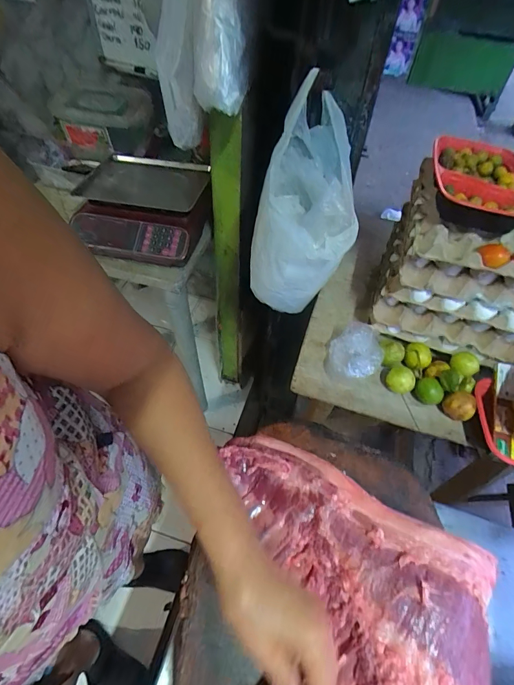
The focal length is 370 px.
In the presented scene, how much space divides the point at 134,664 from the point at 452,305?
3.865ft

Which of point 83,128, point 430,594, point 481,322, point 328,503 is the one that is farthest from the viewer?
point 83,128

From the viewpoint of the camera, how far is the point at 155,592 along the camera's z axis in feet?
3.56

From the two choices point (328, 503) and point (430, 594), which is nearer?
point (430, 594)

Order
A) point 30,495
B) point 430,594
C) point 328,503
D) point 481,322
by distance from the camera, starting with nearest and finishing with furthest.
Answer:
point 30,495 → point 430,594 → point 328,503 → point 481,322

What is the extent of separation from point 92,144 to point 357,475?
1188mm

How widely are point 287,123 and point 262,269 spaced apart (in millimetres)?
241

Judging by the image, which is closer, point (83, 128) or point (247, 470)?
point (247, 470)

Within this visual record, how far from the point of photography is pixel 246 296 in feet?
3.66

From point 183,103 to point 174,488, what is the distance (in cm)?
61.1

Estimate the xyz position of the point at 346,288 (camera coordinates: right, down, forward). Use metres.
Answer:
(0.188, -0.114, 0.776)

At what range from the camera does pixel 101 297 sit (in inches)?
10.62

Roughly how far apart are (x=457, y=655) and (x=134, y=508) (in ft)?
1.34

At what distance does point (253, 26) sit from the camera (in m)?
0.55

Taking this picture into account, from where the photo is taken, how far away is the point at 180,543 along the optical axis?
1159 mm

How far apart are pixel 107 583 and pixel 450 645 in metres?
0.40

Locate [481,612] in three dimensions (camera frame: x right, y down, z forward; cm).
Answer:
(25.4, 30.4, 41.5)

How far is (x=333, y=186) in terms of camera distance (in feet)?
1.97

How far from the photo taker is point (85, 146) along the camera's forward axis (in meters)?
1.14

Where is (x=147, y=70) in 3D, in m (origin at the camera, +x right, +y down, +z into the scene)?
(-0.321, -0.799, 1.082)

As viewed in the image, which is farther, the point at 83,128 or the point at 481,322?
the point at 83,128

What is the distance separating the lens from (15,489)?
0.699 feet

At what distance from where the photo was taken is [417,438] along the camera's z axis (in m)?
1.49
